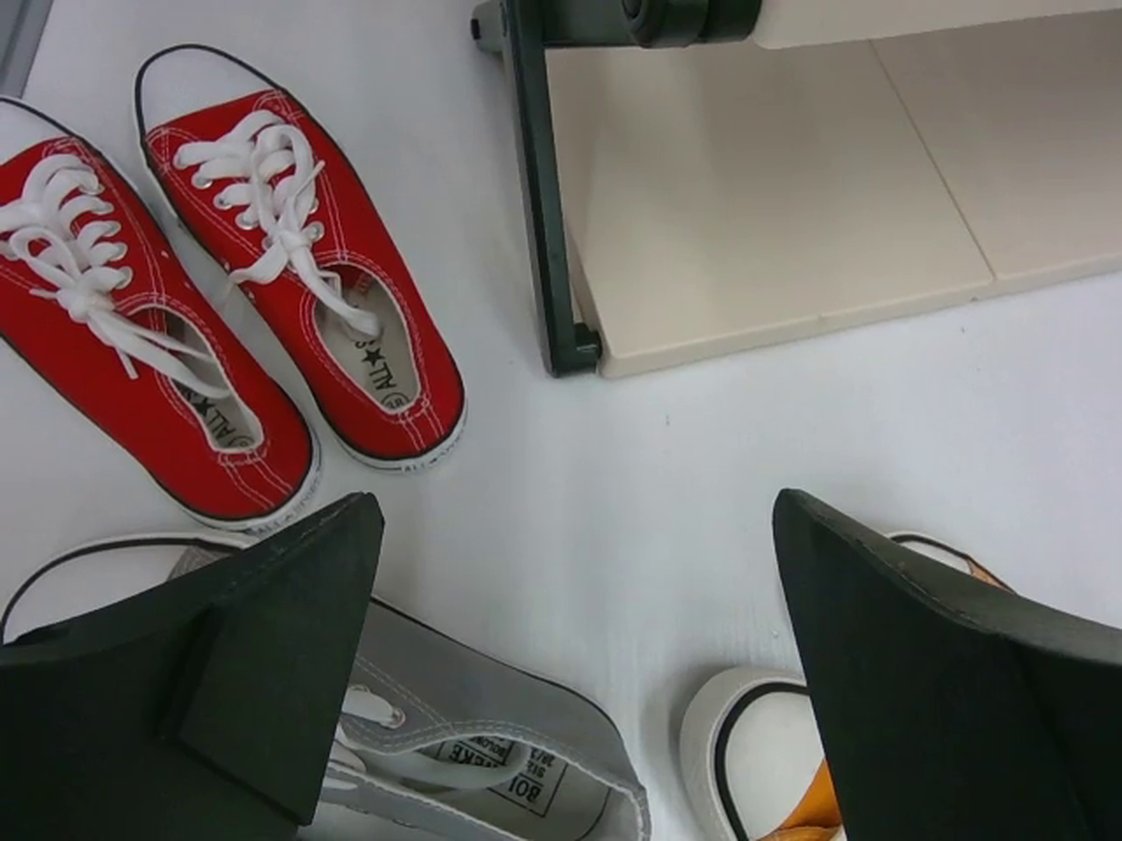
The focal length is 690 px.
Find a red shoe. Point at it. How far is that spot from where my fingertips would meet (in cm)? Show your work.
Where the fingertips would meet: at (574, 509), depth ≈ 14.9 cm
Red shoe: at (251, 174), depth ≈ 31.0 cm
Forward = object depth − fingertip depth = 31.0 − 14.9 = 16.1 cm
Right of the fingertips ≈ -14.6 cm
Down from the fingertips ≈ -13.2 cm
Distance = √(forward² + right² + down²) = √(16.1² + (-14.6)² + (-13.2)²) = 25.4 cm
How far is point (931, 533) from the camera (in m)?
0.351
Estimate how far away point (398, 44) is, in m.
0.410
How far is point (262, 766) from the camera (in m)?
0.095
